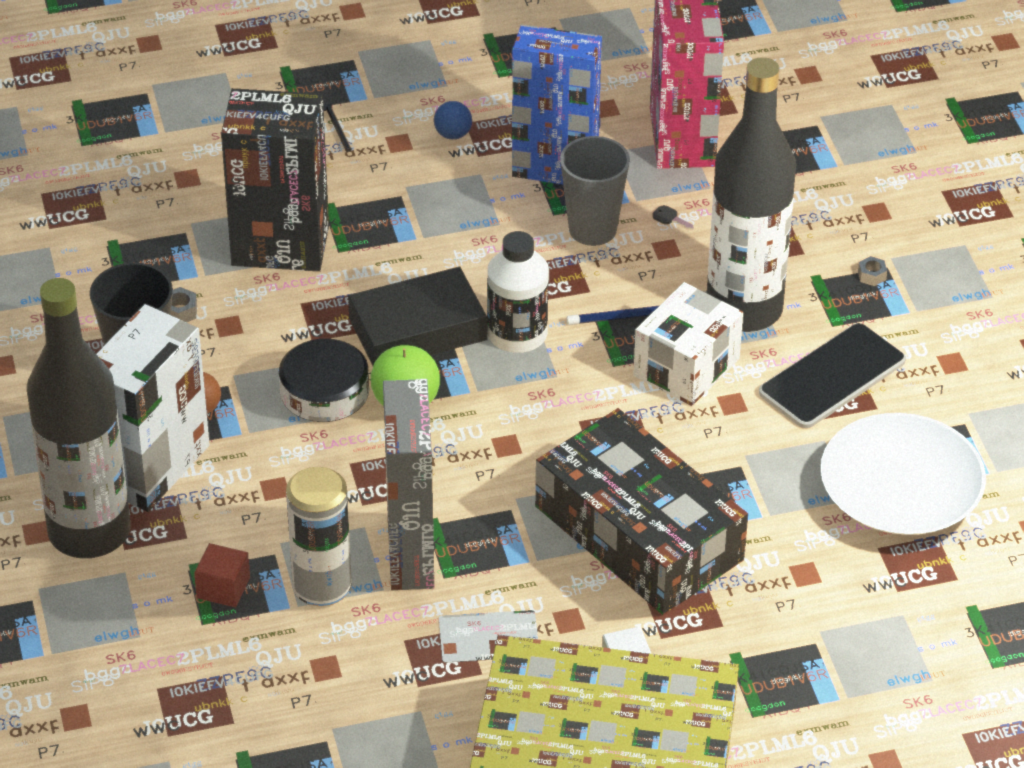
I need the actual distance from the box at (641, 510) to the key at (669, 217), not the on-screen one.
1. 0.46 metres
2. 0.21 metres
1. 0.46 metres
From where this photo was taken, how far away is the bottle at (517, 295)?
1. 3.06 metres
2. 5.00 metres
1. 3.06 metres
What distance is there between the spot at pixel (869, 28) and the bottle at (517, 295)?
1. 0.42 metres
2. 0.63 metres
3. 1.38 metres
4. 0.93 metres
2. 0.63 metres
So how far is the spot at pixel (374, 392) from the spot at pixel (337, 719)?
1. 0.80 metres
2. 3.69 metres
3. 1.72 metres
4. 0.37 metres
4. 0.37 metres
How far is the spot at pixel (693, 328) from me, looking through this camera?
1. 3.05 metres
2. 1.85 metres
1. 3.05 metres
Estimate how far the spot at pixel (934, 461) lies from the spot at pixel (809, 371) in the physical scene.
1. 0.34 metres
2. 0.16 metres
2. 0.16 metres
